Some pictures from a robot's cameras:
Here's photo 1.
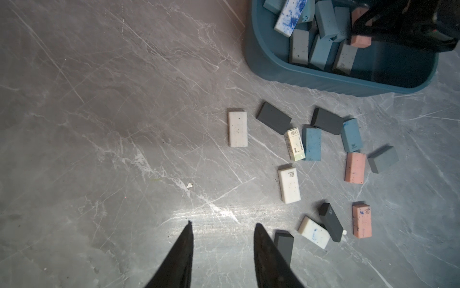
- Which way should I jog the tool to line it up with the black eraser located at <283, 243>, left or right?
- right
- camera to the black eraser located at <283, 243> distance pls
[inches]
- 8.8 inches
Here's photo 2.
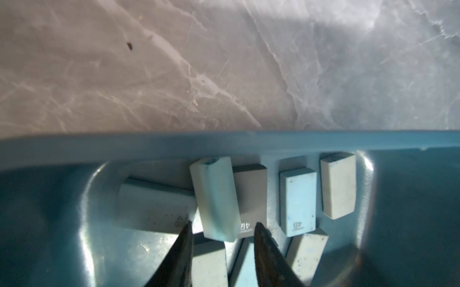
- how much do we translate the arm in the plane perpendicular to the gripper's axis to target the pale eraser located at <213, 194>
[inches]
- left by 0.2 inches; up by 0.8 inches
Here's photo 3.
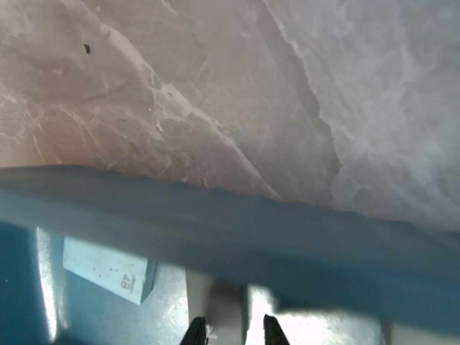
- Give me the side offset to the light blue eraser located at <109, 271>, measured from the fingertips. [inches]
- left by 2.3 inches
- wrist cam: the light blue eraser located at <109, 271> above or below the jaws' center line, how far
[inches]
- up by 0.4 inches
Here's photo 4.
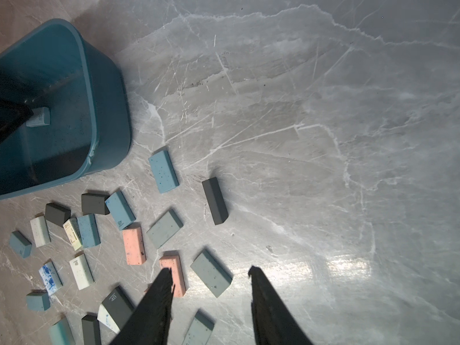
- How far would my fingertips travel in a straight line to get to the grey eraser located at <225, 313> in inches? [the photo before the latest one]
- 0.3 inches
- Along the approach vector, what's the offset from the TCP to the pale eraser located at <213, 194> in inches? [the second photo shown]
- 0.3 inches
